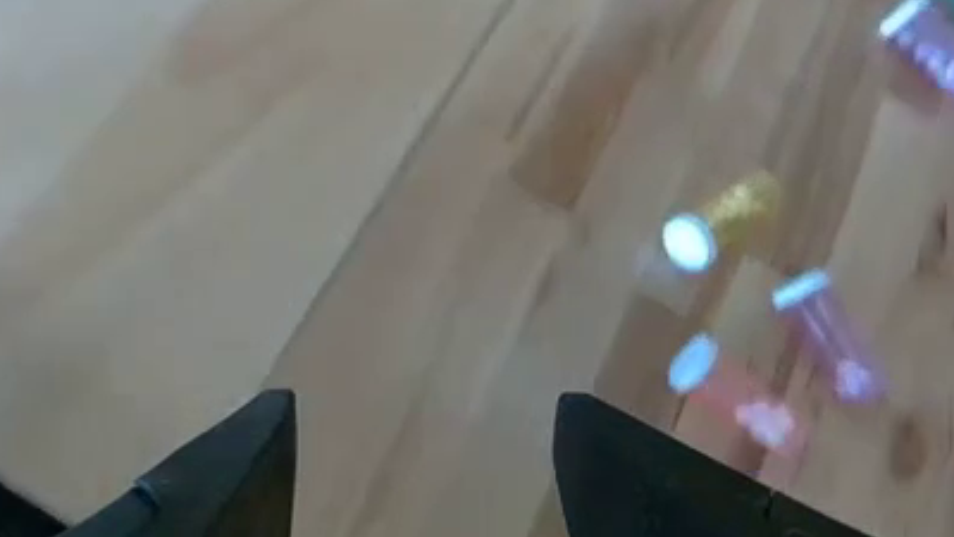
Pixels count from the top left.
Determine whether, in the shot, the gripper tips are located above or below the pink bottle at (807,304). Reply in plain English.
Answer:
The gripper tips appear below the pink bottle at (807,304) in the shot.
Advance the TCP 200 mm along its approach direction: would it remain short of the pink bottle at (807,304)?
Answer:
yep
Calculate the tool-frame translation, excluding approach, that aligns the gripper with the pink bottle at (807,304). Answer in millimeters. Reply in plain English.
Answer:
The sideways and vertical offset from the gripper's axis to the pink bottle at (807,304) is 206 mm to the right and 79 mm down.
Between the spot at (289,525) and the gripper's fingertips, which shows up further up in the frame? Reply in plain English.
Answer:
In the frame, the gripper's fingertips appear further up.
